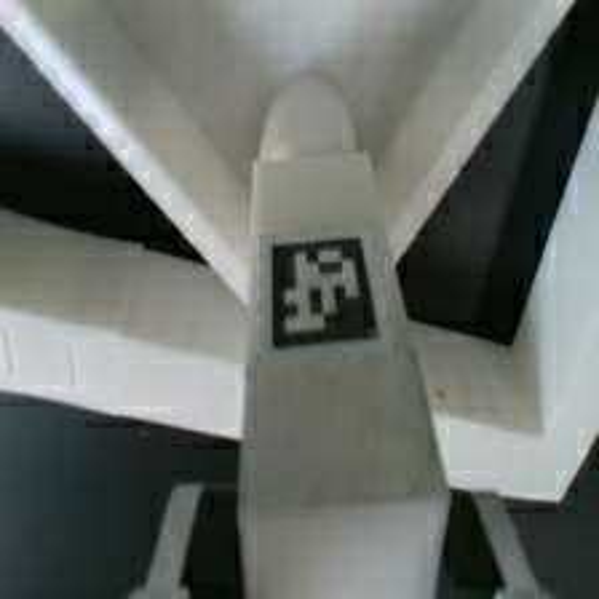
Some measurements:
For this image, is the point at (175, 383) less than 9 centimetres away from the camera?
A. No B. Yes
A
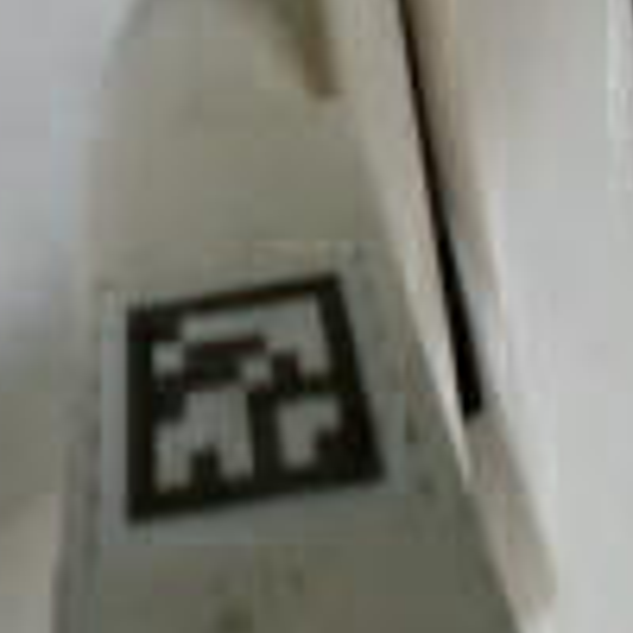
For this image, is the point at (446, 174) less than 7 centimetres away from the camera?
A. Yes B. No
B
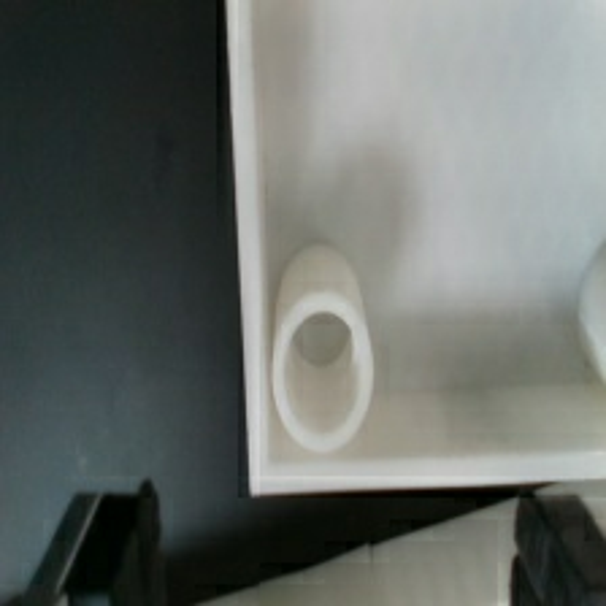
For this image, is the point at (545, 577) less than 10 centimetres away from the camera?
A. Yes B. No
A
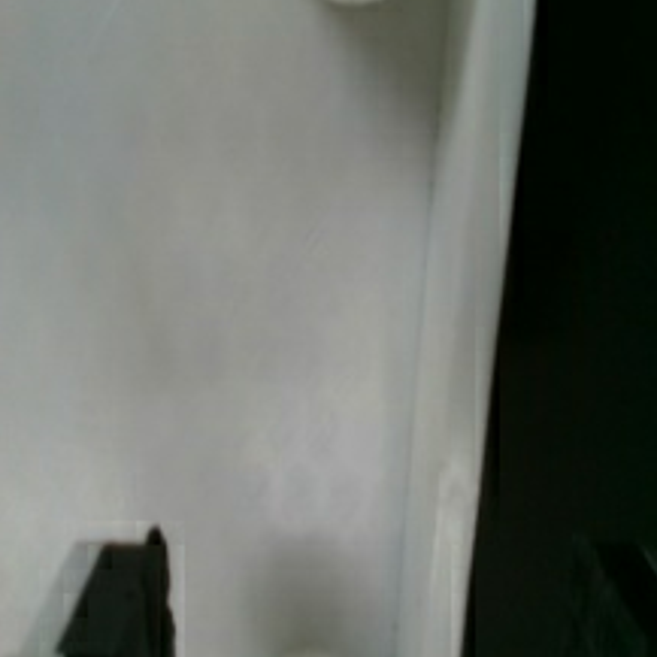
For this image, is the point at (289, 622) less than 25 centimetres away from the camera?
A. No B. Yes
B
